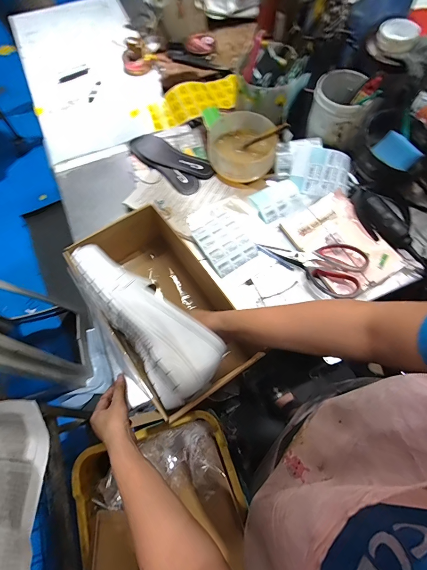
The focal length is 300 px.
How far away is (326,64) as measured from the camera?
0.670m

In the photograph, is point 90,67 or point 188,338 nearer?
point 188,338

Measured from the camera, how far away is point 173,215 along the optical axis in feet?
2.182

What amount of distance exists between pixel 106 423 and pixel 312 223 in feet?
1.729

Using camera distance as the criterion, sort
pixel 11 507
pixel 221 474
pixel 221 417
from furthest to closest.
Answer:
1. pixel 221 417
2. pixel 221 474
3. pixel 11 507

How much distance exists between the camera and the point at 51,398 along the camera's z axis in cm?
117.9

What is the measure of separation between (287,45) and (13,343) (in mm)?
1033

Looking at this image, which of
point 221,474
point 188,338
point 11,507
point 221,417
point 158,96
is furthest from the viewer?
point 221,417

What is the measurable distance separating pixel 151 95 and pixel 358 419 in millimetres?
899

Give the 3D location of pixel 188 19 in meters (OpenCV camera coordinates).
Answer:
(-0.072, -0.754, 0.851)

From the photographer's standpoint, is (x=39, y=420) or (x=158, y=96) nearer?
(x=39, y=420)

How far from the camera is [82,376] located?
116.5 centimetres

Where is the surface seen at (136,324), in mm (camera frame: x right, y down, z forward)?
(-99, 50, 390)

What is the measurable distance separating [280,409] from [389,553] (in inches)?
42.11

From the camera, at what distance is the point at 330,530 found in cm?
14.2

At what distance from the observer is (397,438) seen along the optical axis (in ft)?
0.679

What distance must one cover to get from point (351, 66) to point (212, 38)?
444mm

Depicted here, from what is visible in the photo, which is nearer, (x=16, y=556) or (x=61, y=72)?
(x=16, y=556)

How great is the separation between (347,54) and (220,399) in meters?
0.799

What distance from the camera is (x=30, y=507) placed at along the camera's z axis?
17.18 inches

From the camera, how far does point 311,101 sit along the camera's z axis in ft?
2.211

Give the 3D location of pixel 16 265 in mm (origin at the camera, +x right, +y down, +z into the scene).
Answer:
(-993, -100, 1535)

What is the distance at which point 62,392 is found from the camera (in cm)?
118.0
